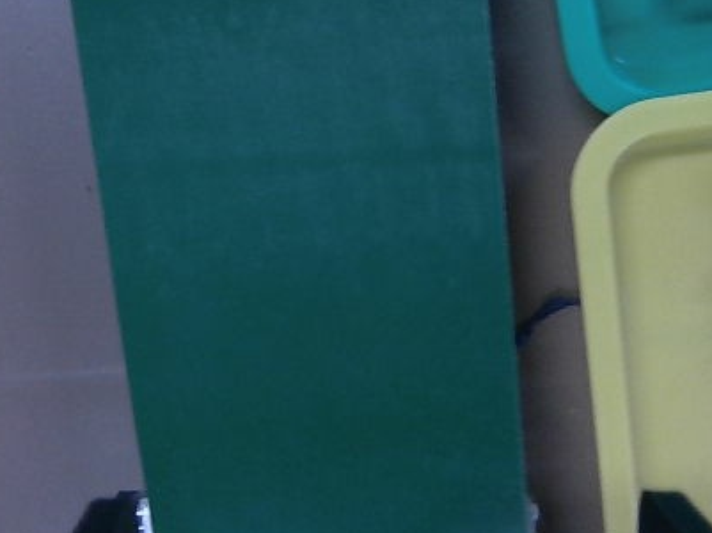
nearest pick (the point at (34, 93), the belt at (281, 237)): The belt at (281, 237)
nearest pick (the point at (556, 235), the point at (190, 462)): The point at (190, 462)
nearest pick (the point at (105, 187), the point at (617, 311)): The point at (105, 187)
